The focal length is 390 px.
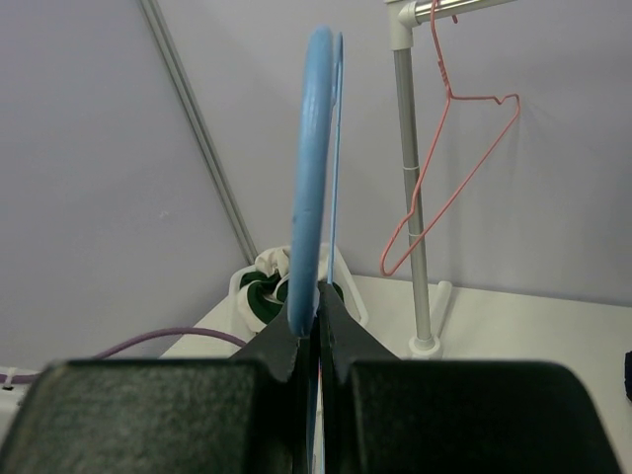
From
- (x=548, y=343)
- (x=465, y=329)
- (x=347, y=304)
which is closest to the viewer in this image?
(x=548, y=343)

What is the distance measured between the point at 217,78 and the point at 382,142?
42.1cm

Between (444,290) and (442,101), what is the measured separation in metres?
0.37

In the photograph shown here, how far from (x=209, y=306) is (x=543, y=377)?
43.43 inches

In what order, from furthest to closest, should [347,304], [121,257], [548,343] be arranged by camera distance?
[121,257], [347,304], [548,343]

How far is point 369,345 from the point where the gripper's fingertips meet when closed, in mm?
63

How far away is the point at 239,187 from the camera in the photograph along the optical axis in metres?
1.05

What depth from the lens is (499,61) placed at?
1.887ft

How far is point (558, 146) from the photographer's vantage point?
59.6 cm

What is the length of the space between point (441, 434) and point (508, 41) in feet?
2.18

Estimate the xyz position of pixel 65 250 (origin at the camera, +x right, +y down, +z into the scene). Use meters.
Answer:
(-0.509, 0.018, 0.767)

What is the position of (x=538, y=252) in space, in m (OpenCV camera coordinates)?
(0.401, 0.020, 0.704)

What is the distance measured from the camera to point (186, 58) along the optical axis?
2.947ft

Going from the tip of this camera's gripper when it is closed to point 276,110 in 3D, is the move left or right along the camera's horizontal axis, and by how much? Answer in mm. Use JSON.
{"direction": "left", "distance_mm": 94}

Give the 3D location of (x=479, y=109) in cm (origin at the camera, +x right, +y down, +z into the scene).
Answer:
(26.0, -21.5, 62.6)

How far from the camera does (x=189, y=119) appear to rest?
973 millimetres

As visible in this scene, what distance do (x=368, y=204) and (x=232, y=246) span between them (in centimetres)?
46.5

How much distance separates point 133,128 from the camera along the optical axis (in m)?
0.86

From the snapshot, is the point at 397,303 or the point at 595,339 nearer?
the point at 595,339

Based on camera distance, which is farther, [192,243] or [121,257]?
[192,243]

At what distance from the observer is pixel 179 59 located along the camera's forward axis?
91.1cm

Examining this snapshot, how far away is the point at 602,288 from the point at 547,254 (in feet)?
0.35

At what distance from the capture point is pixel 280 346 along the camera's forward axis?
0.282 ft

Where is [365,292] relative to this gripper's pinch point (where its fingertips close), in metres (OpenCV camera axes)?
(0.109, 0.101, 0.755)

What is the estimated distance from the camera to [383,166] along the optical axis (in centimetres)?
77.6

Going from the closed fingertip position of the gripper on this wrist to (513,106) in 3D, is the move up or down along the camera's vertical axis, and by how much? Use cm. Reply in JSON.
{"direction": "up", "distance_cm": 23.0}
